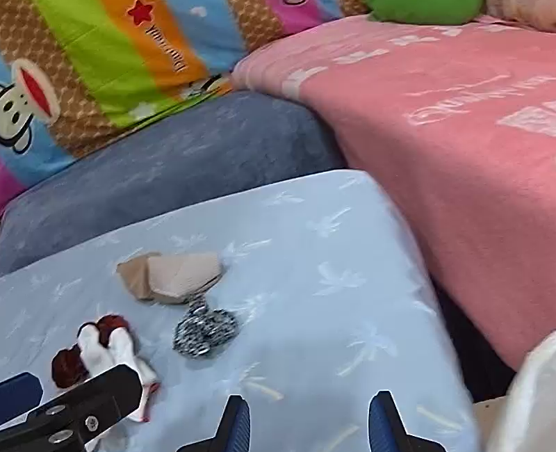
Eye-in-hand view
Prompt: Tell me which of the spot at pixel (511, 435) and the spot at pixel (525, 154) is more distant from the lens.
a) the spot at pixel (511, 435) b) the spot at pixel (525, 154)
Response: b

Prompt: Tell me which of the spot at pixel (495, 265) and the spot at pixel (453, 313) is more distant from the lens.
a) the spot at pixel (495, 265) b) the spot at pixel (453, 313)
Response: b

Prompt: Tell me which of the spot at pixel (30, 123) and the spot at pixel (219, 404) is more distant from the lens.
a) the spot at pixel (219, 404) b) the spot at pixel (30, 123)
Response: b

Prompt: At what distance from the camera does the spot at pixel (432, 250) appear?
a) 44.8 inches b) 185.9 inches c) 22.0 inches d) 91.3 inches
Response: c

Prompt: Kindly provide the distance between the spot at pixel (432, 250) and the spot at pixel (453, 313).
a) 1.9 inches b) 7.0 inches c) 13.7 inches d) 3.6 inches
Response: d

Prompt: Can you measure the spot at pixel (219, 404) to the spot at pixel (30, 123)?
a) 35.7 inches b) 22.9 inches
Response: a

